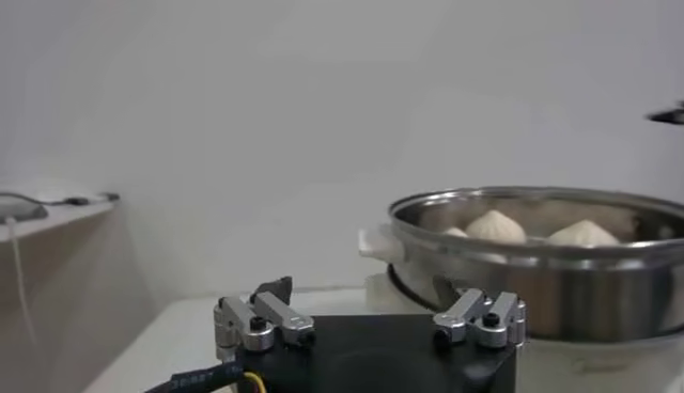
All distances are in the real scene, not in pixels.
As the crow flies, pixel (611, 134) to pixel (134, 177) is 93 cm.
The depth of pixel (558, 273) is 25 cm.
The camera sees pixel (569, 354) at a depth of 26 cm.
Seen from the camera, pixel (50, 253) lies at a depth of 70 cm.
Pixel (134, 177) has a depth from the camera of 67 cm.
